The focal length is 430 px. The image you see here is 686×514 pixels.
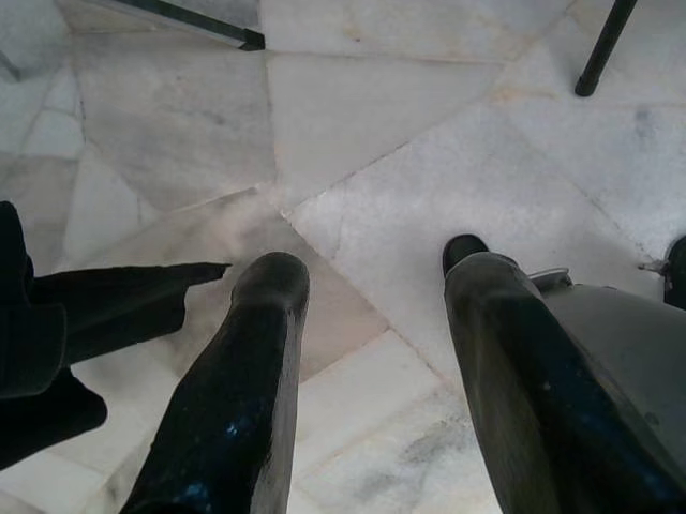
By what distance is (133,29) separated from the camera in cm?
63.5

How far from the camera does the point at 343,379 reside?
0.632 m

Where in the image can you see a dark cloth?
[98, 311]

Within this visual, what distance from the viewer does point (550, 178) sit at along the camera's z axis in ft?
1.871

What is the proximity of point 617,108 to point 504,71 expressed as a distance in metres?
0.152

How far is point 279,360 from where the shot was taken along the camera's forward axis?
64 mm

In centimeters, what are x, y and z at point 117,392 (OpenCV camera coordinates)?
(-37.1, 21.3, 70.4)

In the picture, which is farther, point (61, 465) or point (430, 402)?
point (61, 465)

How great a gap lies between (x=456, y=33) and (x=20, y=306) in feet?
1.874

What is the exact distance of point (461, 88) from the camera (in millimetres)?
575

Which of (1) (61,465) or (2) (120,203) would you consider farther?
(1) (61,465)

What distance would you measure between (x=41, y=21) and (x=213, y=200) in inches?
15.52

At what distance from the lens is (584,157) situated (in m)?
0.562

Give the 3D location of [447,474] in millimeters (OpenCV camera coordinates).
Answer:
(150, 307, 621)

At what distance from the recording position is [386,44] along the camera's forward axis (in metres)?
0.584

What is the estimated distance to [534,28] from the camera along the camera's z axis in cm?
55.5

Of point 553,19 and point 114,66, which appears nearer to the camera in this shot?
point 553,19

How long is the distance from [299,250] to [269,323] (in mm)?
560
